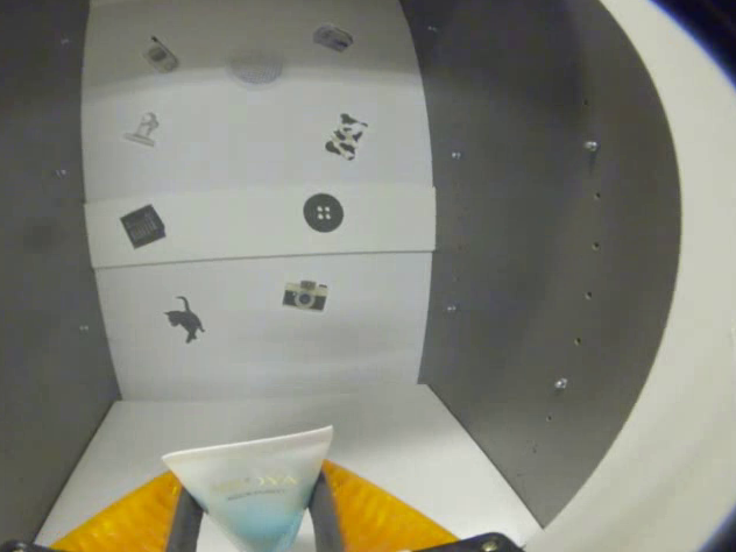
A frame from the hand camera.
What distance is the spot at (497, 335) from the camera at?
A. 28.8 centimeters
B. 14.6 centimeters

A. 28.8 centimeters

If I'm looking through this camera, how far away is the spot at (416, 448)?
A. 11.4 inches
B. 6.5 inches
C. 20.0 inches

A. 11.4 inches

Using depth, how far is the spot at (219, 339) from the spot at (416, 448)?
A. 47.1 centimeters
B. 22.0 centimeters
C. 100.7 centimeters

B. 22.0 centimeters

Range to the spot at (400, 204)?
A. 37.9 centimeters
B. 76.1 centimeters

A. 37.9 centimeters

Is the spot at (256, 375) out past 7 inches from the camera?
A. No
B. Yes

B. Yes

